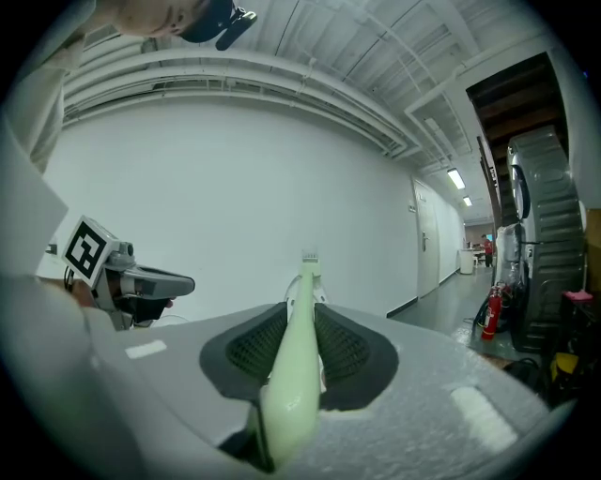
the spot at pixel (x=322, y=217) depth from viewpoint	44.4 inches
d(the toilet brush at (x=299, y=350), the spot at pixel (x=397, y=274))	73.6 inches
the spot at pixel (x=391, y=204)/the toilet brush at (x=299, y=350) closer to camera	the toilet brush at (x=299, y=350)
viewer distance to the spot at pixel (x=195, y=271)	29.7 inches
